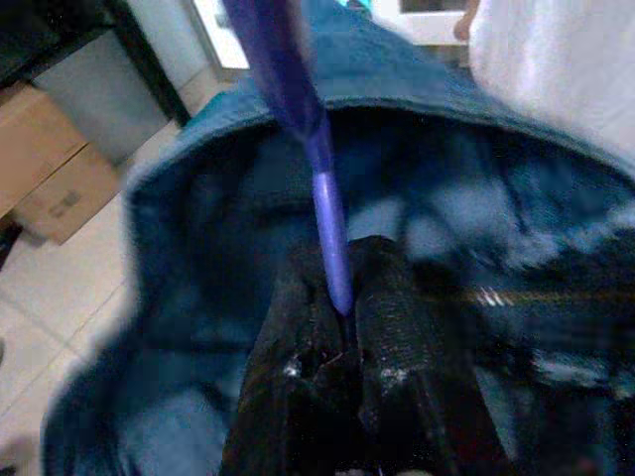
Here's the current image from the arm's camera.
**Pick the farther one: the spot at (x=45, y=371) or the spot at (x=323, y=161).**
the spot at (x=45, y=371)

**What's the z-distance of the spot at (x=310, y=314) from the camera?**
6.7 cm

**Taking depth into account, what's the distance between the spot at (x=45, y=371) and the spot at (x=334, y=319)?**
109.9 cm

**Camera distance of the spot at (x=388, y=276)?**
7.0 cm

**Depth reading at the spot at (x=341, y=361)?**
6.5 cm

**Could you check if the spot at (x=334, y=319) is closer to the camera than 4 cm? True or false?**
false

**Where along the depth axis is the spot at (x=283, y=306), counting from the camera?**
7.0 cm

